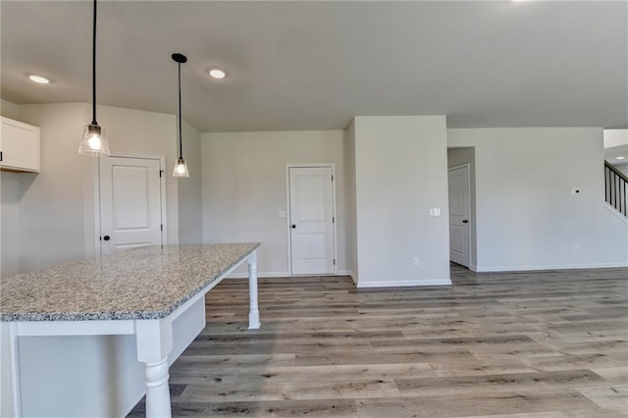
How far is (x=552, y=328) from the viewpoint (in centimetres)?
263

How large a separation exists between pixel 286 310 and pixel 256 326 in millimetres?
527

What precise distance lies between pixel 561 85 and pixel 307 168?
137 inches

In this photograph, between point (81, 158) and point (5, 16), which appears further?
point (81, 158)

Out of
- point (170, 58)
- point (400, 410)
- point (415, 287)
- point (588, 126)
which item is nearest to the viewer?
point (400, 410)

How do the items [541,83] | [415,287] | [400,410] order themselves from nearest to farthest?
[400,410] < [541,83] < [415,287]

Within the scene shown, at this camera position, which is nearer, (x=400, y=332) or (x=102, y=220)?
(x=400, y=332)

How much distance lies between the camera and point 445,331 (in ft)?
8.58

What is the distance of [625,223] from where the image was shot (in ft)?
15.7

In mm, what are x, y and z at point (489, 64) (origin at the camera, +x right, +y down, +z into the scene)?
(1670, -1380, 2580)

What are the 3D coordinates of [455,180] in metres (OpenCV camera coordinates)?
(2.80, -0.57, 5.35)

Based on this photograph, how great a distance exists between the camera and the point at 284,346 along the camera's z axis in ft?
7.81

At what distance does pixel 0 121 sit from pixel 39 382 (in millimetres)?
2985

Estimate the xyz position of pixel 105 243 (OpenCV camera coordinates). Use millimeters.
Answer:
(-2614, 437, 3393)

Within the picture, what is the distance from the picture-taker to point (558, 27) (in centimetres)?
207

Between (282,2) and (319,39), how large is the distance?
1.51 ft

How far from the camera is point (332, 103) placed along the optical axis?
11.4 feet

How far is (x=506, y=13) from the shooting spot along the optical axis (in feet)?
6.21

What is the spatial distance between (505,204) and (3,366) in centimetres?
592

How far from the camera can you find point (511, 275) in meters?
4.50

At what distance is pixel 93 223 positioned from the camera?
10.9ft

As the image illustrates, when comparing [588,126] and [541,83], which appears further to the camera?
[588,126]

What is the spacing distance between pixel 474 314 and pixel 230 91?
369 cm
